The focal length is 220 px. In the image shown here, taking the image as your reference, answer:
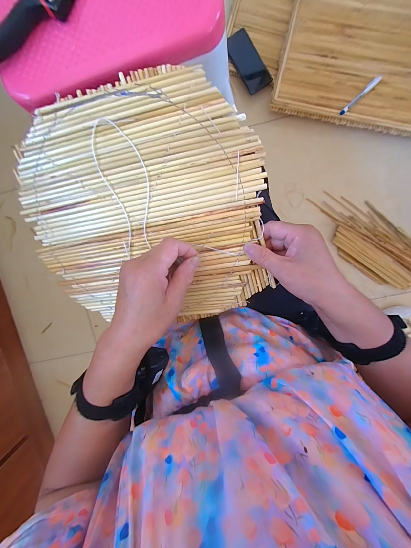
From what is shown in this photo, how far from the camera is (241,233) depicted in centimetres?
25.9

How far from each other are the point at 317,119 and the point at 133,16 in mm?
546

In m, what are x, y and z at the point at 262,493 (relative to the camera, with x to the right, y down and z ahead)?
(0.039, 0.149, 0.149)

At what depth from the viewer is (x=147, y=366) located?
0.928 feet

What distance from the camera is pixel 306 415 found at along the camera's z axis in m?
0.195

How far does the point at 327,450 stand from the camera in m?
0.170

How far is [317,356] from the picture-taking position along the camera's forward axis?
29.5 centimetres

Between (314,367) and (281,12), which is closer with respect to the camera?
(314,367)

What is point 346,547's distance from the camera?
12.6cm

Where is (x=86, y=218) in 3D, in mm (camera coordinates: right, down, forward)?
(-148, -69, 272)

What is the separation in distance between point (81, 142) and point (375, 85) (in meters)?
0.741

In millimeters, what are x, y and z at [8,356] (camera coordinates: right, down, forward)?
(-595, 250, 662)

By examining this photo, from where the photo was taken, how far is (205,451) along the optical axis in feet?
0.613

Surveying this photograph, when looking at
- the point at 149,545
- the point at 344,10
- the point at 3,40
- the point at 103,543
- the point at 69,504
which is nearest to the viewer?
the point at 149,545

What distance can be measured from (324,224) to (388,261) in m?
0.220

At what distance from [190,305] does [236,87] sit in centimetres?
65.4

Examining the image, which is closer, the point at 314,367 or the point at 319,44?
the point at 314,367

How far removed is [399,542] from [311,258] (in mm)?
197

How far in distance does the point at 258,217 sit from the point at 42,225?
0.884 ft

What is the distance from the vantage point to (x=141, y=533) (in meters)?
0.154

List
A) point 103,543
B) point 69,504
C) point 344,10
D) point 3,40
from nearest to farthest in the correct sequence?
point 103,543 → point 69,504 → point 3,40 → point 344,10

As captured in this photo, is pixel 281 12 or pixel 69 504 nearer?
pixel 69 504

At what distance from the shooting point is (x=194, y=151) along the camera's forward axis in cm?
23.7
